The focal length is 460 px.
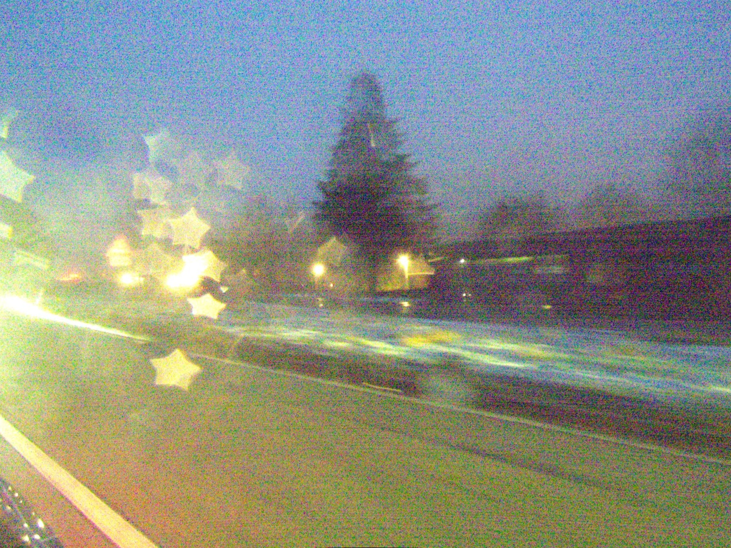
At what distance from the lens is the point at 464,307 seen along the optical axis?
26.7 metres

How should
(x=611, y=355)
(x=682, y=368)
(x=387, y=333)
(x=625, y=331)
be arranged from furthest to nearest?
(x=625, y=331)
(x=387, y=333)
(x=611, y=355)
(x=682, y=368)

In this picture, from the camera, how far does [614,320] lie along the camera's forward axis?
55.7 feet

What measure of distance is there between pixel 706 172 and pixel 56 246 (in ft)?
115

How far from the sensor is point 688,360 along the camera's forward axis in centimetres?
829

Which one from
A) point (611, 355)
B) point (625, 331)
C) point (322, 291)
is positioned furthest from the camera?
point (322, 291)

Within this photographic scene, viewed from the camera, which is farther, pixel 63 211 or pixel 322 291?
pixel 322 291

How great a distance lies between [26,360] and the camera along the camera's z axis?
904cm

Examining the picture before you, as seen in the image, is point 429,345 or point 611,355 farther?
point 429,345

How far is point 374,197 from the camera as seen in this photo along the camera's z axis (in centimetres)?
4072

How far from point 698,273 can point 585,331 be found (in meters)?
17.1

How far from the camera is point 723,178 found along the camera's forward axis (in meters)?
27.7

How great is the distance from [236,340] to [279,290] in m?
42.6

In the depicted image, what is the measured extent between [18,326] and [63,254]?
10.6 feet

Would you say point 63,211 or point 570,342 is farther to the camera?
point 63,211

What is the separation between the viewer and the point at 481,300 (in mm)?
32052

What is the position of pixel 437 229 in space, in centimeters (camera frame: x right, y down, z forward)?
(691, -411, 4373)

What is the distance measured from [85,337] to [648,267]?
103 ft

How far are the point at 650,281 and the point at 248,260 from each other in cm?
5071

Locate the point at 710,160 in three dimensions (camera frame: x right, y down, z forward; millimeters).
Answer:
(21878, -7018, 28568)

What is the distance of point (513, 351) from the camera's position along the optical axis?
32.2 ft

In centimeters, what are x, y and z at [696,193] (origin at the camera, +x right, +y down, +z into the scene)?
(2089, -495, 2843)

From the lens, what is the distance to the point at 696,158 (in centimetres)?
2873
